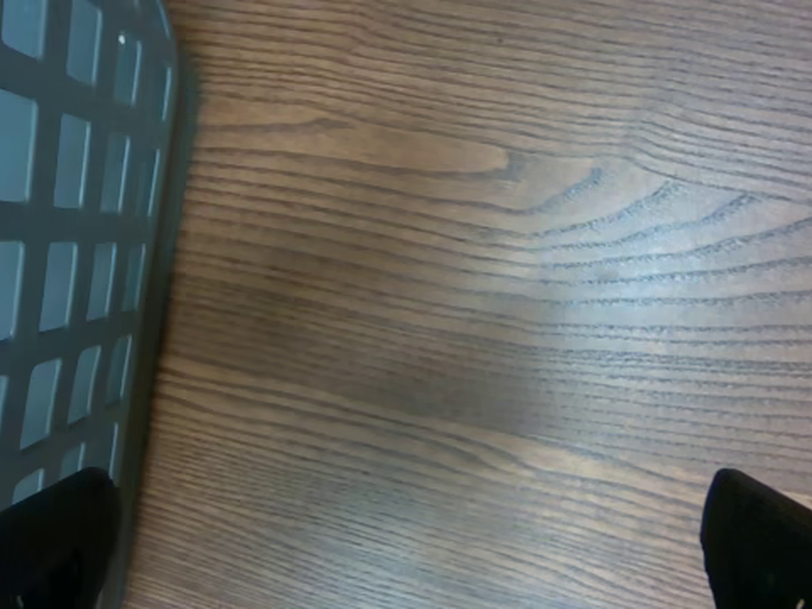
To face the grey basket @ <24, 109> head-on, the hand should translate 9.6cm left and 5.6cm up.
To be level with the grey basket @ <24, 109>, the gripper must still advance 7.5cm.
